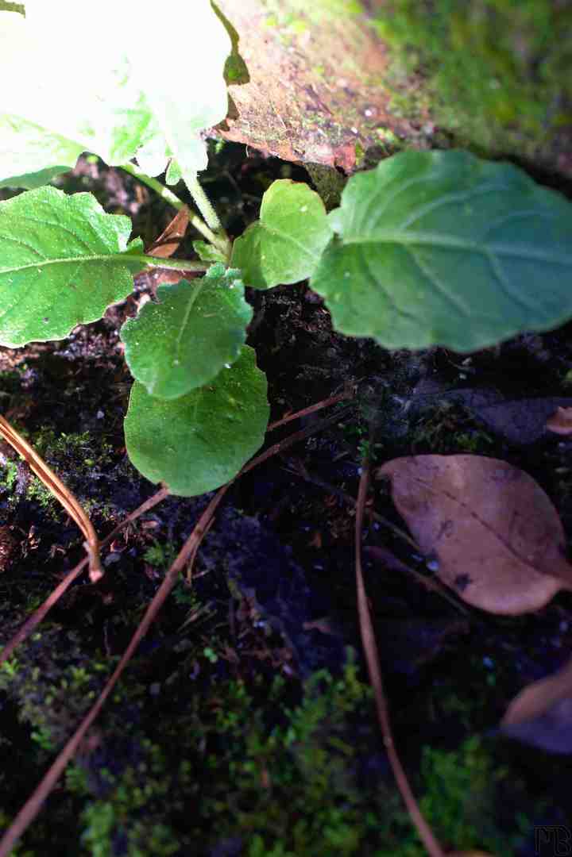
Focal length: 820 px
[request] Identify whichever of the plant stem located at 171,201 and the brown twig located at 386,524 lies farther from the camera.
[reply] The plant stem
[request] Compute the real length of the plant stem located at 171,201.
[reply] 0.04m
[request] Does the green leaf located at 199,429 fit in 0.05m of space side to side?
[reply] Yes
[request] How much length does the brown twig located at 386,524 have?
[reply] 0.05m
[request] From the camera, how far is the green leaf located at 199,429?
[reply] 0.18m
